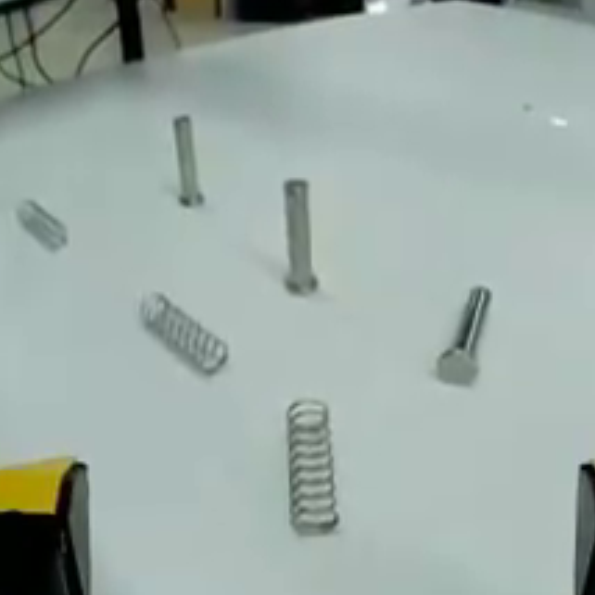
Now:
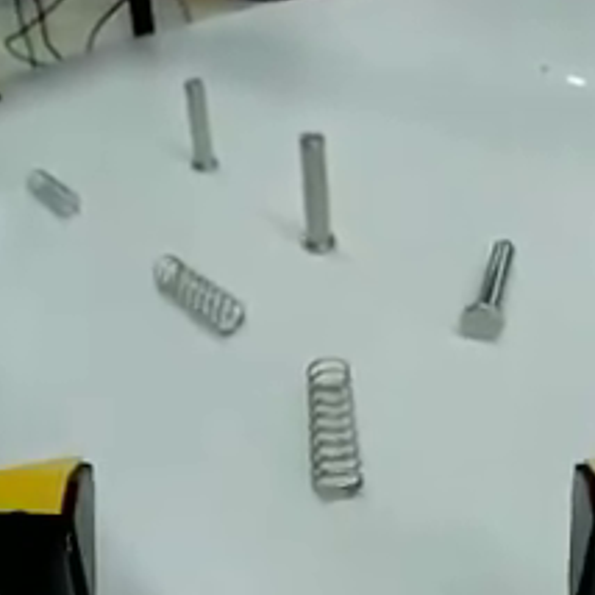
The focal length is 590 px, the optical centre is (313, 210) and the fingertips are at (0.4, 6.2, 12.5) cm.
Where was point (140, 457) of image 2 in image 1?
[128, 489]
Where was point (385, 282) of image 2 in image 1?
[366, 323]
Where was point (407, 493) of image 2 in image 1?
[386, 528]
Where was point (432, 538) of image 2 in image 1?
[408, 572]
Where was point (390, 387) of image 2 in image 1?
[369, 428]
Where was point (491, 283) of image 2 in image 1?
[467, 330]
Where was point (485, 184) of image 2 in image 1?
[468, 219]
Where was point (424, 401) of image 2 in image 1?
[400, 442]
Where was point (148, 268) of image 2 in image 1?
[135, 304]
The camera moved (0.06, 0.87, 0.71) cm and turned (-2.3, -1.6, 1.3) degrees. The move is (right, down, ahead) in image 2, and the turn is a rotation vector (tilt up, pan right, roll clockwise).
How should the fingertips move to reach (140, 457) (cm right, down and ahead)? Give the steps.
Match in image 1: (128, 489)
Lens distortion: too large to triangulate
Depth by eye ≈ 18.3 cm
Right of the camera ≈ -5.9 cm
Down from the camera ≈ 8.5 cm
Offset = (right, down, depth) - fingertips = (-5.9, 8.5, 18.3) - (0.4, 6.2, 12.5) = (-6.3, 2.3, 5.8) cm
Between the fingers? no
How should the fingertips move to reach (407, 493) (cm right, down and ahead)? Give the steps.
Match in image 1: (386, 528)
Lens distortion: too large to triangulate
Depth by eye ≈ 16.6 cm
Right of the camera ≈ 2.9 cm
Down from the camera ≈ 8.8 cm
Offset = (right, down, depth) - fingertips = (2.9, 8.8, 16.6) - (0.4, 6.2, 12.5) = (2.5, 2.6, 4.1) cm
Between the fingers? no
